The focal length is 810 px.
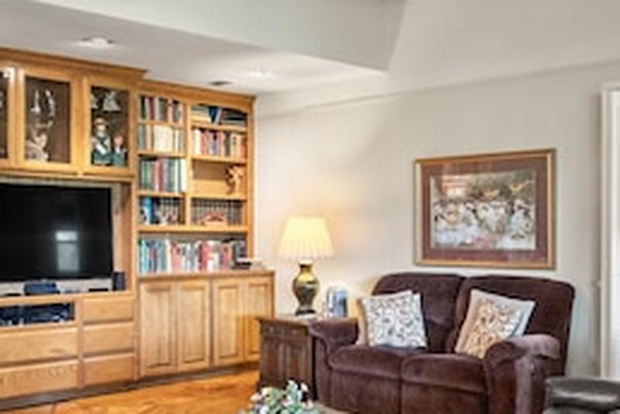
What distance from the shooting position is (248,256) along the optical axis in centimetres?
760

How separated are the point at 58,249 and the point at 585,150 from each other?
3.75m

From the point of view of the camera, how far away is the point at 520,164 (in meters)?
6.03

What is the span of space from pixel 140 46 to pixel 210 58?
0.62 m

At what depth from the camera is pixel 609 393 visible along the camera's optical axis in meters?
3.76

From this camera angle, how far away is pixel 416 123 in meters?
6.59

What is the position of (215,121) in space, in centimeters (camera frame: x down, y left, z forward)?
(-77, 87, 733)

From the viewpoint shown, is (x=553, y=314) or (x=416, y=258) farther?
(x=416, y=258)

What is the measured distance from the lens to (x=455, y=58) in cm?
634

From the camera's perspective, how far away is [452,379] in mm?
5116

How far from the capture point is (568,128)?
5842mm

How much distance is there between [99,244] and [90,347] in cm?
81

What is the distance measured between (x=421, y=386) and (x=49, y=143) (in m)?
3.06

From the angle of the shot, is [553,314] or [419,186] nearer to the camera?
[553,314]

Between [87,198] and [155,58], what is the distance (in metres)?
1.19

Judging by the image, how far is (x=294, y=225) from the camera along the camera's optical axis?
6745 millimetres

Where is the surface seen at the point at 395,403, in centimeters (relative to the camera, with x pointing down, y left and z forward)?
(129, -54, 541)

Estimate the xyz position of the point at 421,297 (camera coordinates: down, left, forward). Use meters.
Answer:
(0.67, -0.80, 6.11)

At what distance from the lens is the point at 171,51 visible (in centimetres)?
559

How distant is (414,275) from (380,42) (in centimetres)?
186
